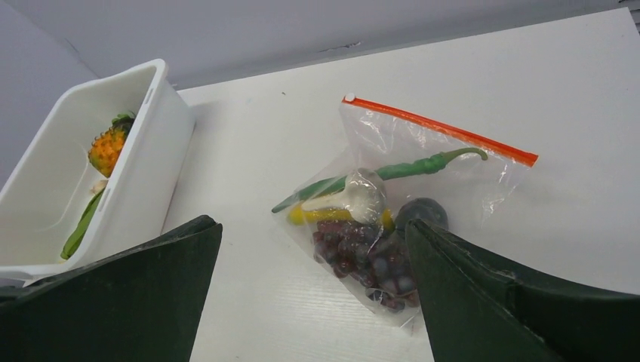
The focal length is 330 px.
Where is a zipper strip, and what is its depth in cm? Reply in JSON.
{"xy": [521, 156], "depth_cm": 33.8}
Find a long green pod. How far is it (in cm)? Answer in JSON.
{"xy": [429, 165], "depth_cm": 39.2}
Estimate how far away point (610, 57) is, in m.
0.454
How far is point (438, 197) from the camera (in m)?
0.444
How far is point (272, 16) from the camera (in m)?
0.648
